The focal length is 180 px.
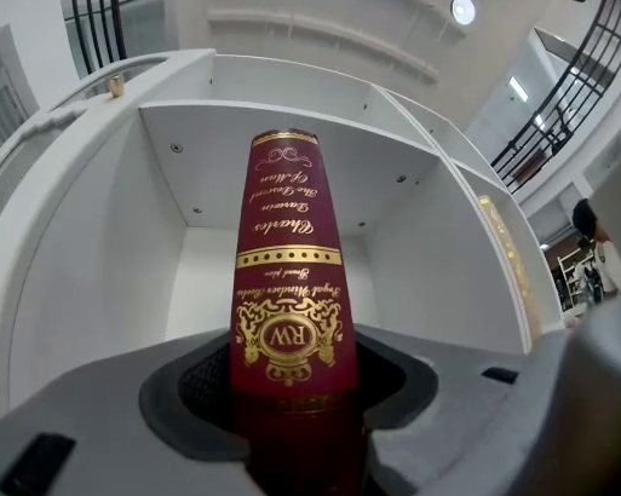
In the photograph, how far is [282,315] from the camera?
7.1 centimetres

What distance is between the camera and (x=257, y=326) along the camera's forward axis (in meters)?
0.071

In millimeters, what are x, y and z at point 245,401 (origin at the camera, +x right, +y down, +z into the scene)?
(-27, 68, 64)

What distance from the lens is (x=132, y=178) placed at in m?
0.132

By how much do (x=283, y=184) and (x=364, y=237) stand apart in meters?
0.340

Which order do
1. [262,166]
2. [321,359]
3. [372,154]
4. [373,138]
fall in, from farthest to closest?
[372,154]
[373,138]
[262,166]
[321,359]

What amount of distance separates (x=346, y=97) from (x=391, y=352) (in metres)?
0.531

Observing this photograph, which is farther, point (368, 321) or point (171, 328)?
point (368, 321)

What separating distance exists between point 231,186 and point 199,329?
22.8 centimetres

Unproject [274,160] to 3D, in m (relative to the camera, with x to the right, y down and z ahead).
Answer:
(-0.020, -0.050, 0.095)

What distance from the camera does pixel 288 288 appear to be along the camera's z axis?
0.244ft

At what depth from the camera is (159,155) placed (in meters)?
0.166

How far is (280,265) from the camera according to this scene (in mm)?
77

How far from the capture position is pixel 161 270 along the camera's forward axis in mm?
216

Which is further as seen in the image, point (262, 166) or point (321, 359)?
point (262, 166)

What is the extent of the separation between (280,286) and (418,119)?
2.029ft

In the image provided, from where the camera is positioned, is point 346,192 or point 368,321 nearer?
point 346,192

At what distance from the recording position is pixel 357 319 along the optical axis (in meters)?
0.330

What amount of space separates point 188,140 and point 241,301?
201mm

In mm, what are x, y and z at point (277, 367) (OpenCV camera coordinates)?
(-12, 48, 66)

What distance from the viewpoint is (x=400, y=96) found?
372 mm

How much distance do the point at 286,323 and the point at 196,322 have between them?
260 mm

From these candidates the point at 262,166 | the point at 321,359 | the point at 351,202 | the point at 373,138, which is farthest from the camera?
the point at 351,202
